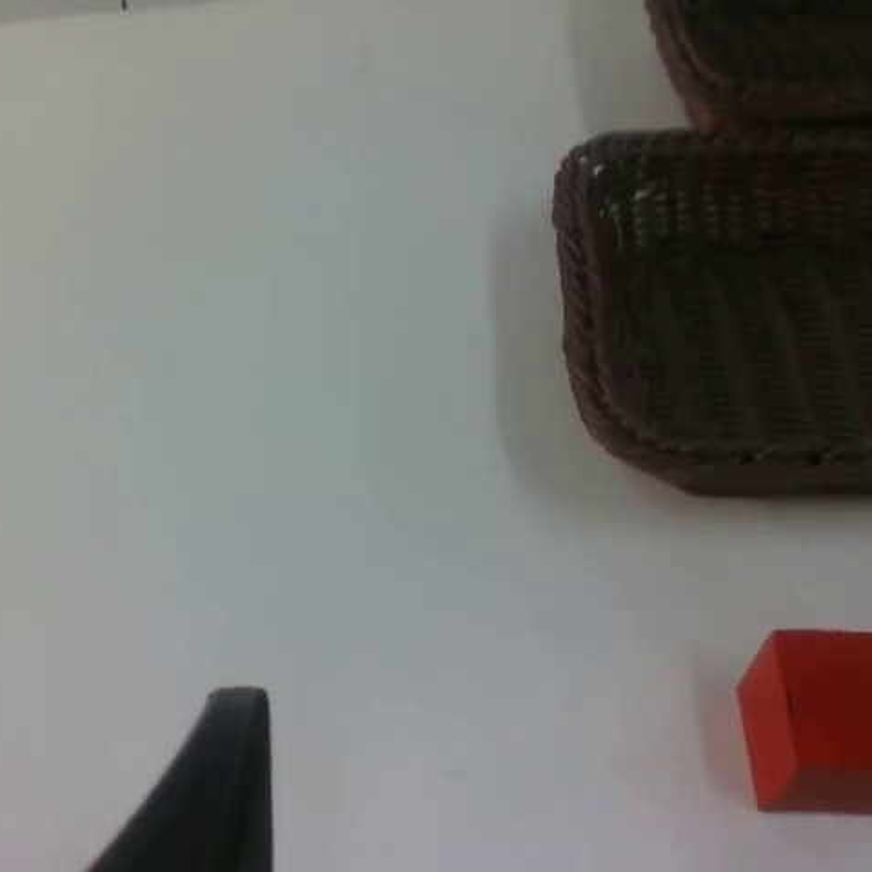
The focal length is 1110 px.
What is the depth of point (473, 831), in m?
0.399
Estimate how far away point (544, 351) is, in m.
0.527
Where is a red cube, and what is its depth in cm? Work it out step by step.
Location: (811, 718)
Edges: (805, 631), (805, 811)
Span in the image = 811 - 631 = 180 px
Real span ~ 6.2 cm
Depth = focal length * real span / span in the image = 1110 * 6.2 / 180 = 38.2 cm
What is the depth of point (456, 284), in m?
0.558
